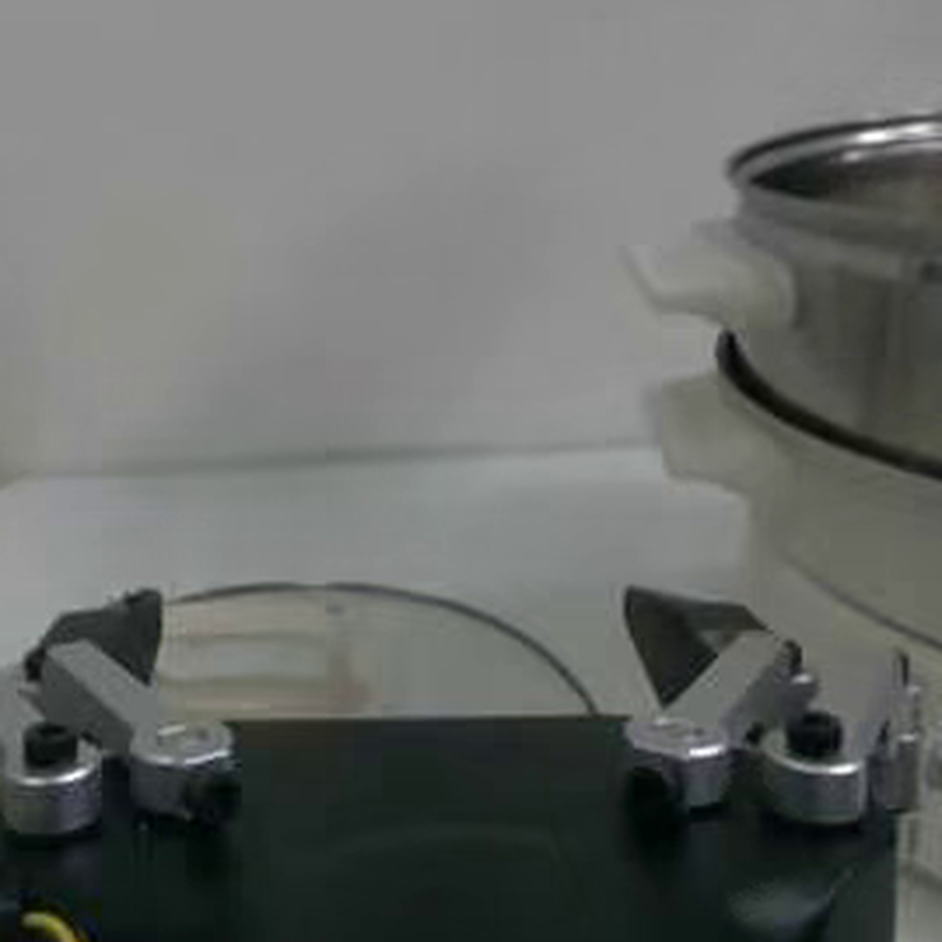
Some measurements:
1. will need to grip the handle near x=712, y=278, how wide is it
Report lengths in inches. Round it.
2 inches
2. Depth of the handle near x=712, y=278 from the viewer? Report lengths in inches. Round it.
15 inches
